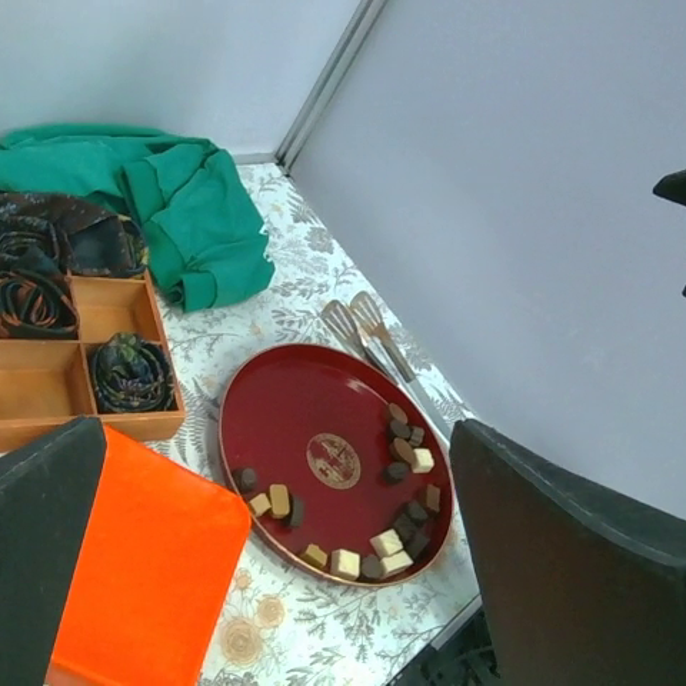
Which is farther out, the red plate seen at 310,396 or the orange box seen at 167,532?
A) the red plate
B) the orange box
A
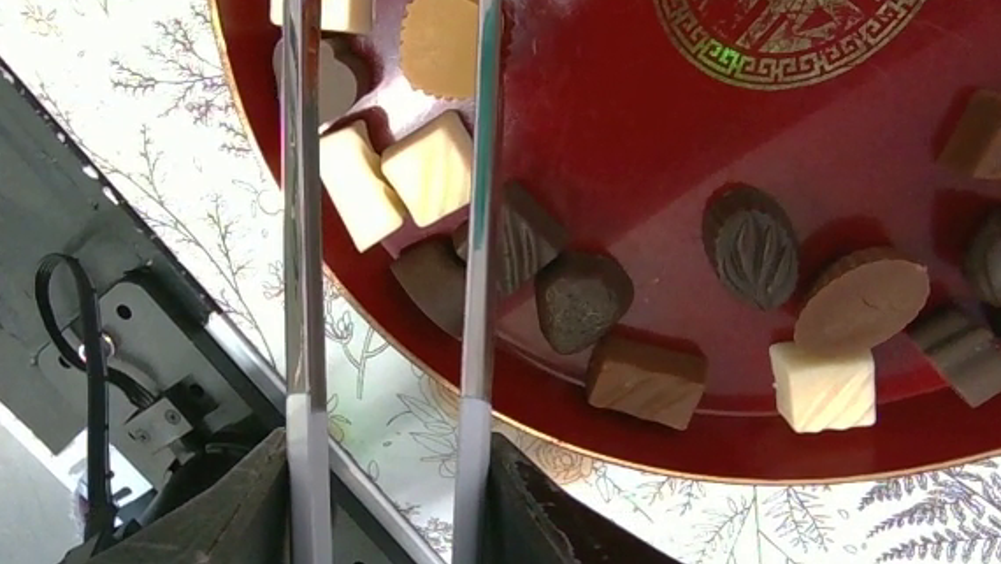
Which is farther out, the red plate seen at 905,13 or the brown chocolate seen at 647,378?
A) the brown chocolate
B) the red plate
A
